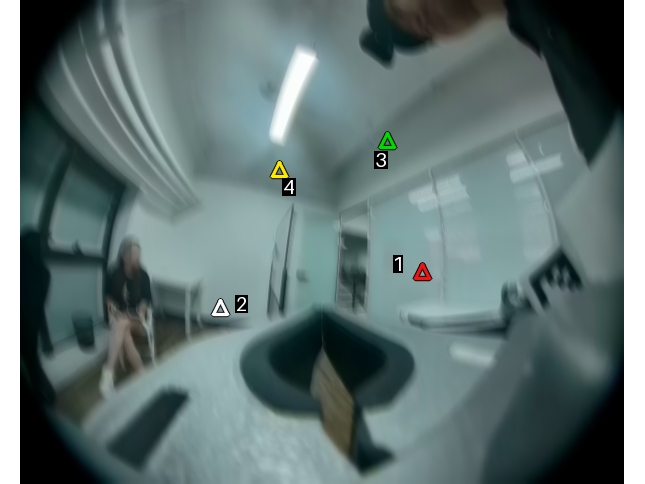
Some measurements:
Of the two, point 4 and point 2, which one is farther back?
Point 4.
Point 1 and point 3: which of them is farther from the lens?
Point 3.
